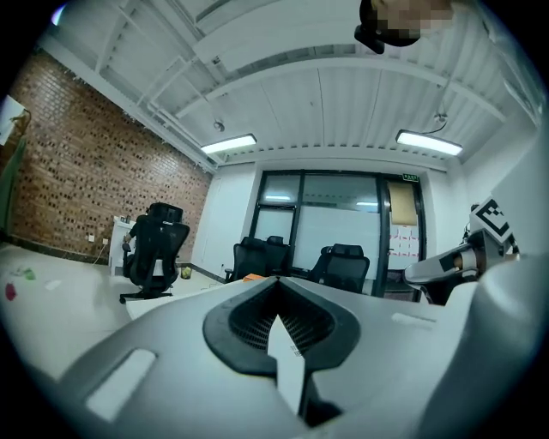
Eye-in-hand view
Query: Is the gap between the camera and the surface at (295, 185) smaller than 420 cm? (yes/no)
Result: yes
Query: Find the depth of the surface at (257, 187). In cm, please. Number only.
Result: 282.0
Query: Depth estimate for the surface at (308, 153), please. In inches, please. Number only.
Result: 90.6
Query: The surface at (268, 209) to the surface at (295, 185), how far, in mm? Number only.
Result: 779
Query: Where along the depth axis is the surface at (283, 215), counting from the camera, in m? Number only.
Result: 2.582
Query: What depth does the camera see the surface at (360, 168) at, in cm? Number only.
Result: 218.3
